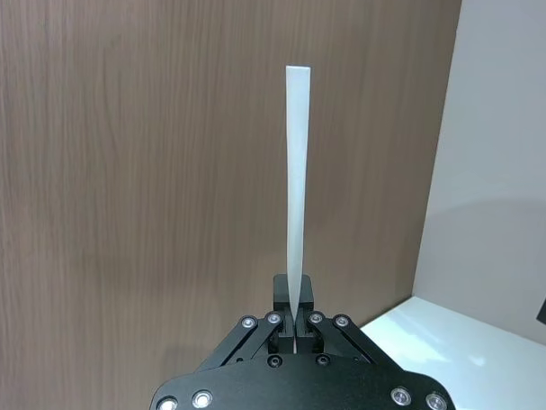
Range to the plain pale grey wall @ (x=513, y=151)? About 64.6 centimetres
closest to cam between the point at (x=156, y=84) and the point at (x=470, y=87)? The point at (x=156, y=84)
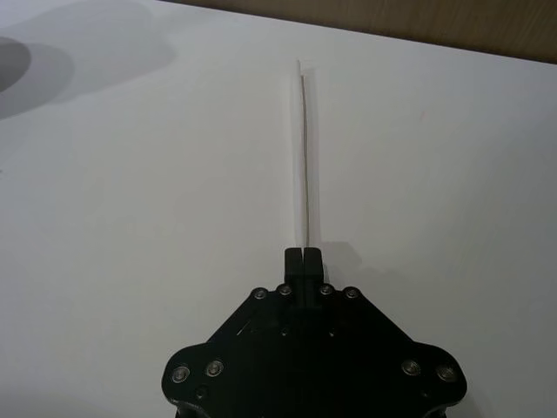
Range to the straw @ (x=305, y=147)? About 22.8 centimetres
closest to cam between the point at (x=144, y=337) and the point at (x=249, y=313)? The point at (x=249, y=313)
